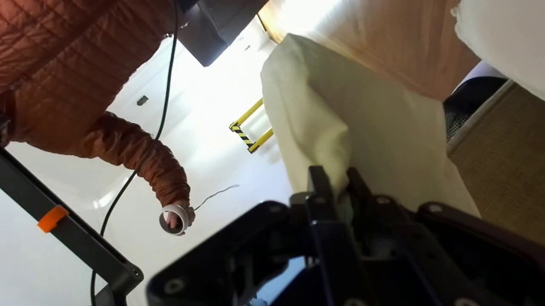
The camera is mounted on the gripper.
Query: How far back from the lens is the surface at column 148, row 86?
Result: approx. 2.71 metres
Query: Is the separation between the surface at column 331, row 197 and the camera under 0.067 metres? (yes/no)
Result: no
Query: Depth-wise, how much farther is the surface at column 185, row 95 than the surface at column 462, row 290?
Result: approx. 2.64 metres
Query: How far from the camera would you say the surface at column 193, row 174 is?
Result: approx. 2.55 metres
